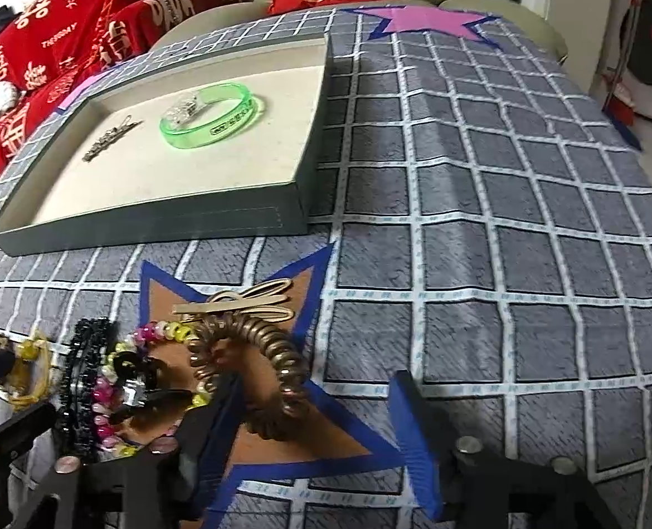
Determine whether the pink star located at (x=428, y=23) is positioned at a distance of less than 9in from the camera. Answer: No
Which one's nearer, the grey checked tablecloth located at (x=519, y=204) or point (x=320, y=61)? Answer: The grey checked tablecloth located at (x=519, y=204)
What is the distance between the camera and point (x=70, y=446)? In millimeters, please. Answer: 117mm
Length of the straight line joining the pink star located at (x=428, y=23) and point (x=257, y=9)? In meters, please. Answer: 0.743m
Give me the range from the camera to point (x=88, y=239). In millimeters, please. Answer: 184mm
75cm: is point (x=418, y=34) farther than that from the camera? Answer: No
